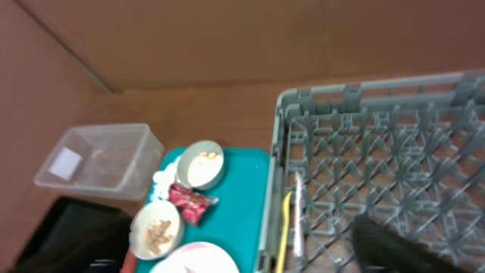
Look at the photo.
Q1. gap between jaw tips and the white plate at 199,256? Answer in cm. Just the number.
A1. 44.3

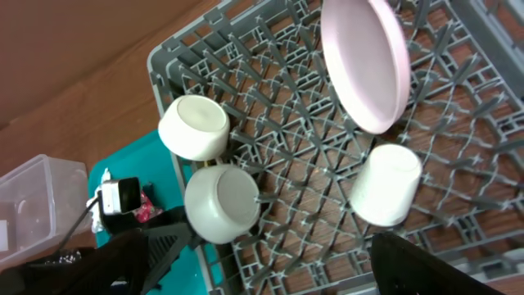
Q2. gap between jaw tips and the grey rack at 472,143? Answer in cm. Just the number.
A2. 38.5

